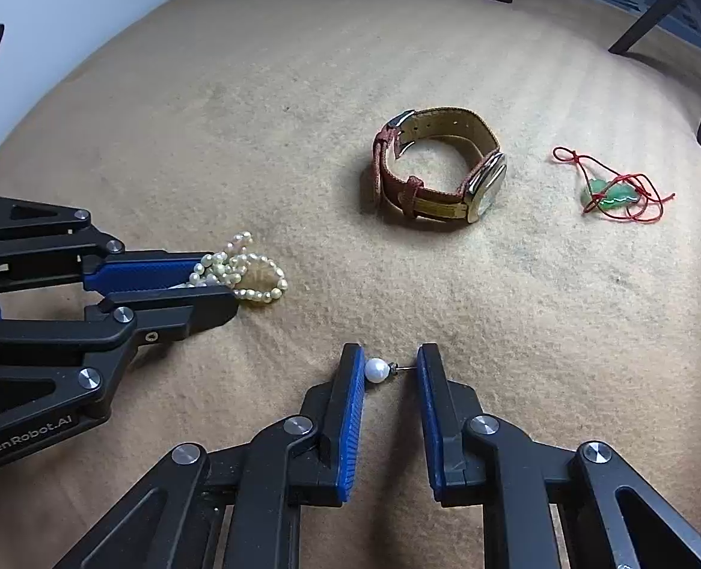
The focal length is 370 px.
<question>Distance of the jade pendant @ <609, 194> from the lens? Use inches. Return JSON.</question>
<answer>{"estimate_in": 5.5}</answer>
<question>Is distance camera to the watch @ <440, 167> smaller than 3 inches? Return JSON.</question>
<answer>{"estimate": false}</answer>
<question>How far do you reckon the watch @ <440, 167> is from the jade pendant @ <609, 194>? Use inches. Return JSON.</question>
<answer>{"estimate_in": 3.3}</answer>
<question>The loose pearl stud @ <377, 371> vs the tan blanket @ <218, 119>: is the first one nearer the camera? Return JSON.</question>
<answer>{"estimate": true}</answer>
